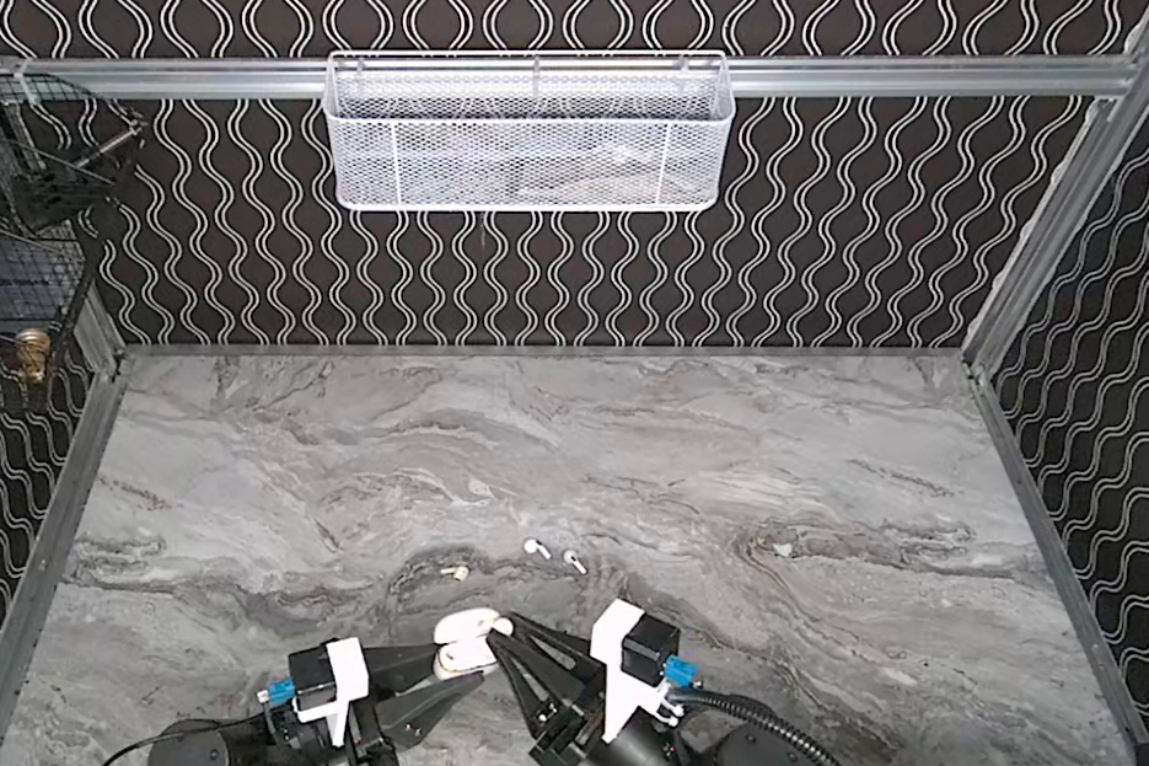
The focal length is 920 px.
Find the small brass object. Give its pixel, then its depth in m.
(32, 341), 0.836 m
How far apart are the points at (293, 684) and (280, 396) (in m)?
0.656
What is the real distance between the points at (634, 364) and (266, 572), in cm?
54.8
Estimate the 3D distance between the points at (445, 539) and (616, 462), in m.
0.235
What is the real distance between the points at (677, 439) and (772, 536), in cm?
17.2
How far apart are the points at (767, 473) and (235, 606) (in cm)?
63.7
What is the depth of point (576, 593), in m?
1.005
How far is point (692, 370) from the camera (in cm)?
121.7
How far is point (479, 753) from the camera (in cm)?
89.5
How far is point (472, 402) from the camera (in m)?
1.182
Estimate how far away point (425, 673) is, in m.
0.692
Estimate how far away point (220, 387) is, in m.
1.193
